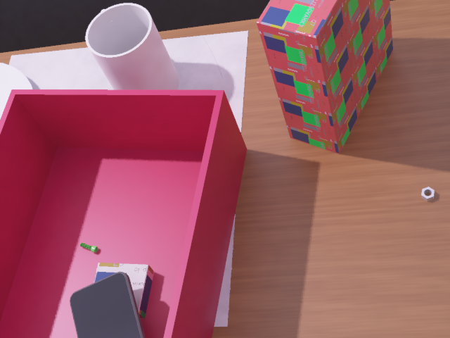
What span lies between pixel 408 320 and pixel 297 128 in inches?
9.81

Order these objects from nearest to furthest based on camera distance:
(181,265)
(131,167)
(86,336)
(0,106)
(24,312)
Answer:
(181,265)
(86,336)
(24,312)
(131,167)
(0,106)

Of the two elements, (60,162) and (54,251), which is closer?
(54,251)

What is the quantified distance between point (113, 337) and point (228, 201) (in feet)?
0.626

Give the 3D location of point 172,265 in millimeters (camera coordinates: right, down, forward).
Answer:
(-59, 109, 828)

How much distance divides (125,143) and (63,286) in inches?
7.50

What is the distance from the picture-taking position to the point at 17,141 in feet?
2.840

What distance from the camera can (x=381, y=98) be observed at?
0.880 meters

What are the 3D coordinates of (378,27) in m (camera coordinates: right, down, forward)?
(0.174, -0.160, 0.833)

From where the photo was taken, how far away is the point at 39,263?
871mm

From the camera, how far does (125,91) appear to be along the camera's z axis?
819mm

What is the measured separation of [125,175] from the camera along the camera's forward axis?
906 millimetres

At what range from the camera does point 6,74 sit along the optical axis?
1.027 metres

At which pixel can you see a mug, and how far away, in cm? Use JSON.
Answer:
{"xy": [137, 62], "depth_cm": 87.4}

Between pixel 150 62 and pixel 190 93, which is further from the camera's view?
pixel 150 62

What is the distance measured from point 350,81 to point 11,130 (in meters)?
0.391

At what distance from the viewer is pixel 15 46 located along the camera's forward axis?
1.373 m

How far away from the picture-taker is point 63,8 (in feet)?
4.196
